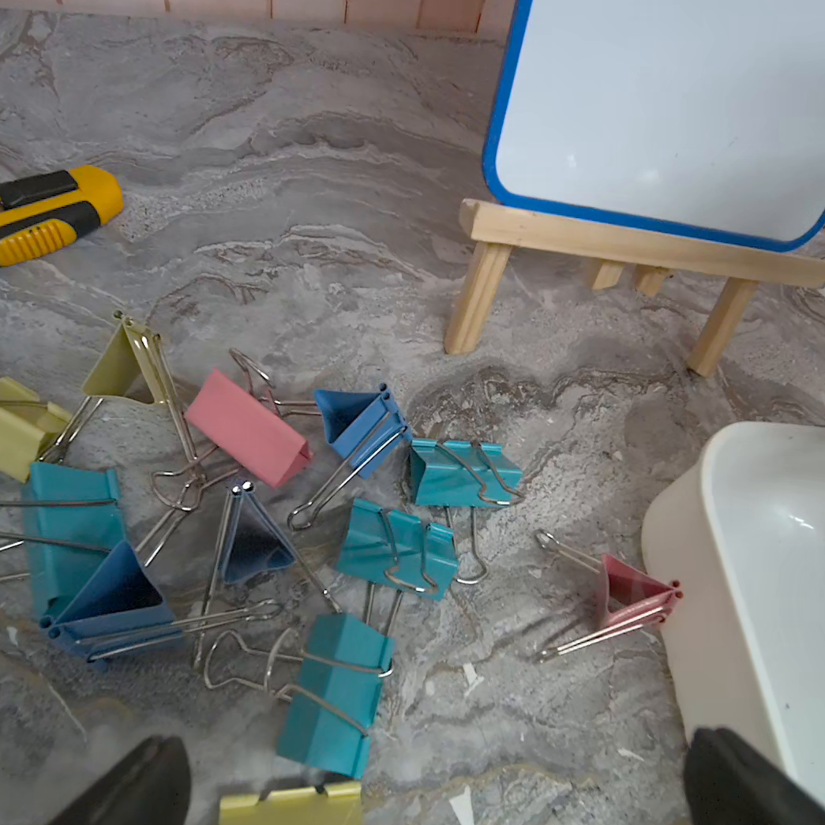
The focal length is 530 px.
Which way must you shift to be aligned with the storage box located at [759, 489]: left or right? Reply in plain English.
That's right.

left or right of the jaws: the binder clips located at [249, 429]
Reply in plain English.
Left, that's it.

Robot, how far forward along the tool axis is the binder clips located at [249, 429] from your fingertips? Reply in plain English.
5.6 inches.

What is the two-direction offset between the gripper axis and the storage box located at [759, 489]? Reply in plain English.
The gripper should go 7.6 inches to the right and 3.0 inches down.

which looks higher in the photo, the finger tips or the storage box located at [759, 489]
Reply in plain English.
In the photo, the storage box located at [759, 489] appears higher than the finger tips.

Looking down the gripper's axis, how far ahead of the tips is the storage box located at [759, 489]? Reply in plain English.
The storage box located at [759, 489]: 8.3 inches.

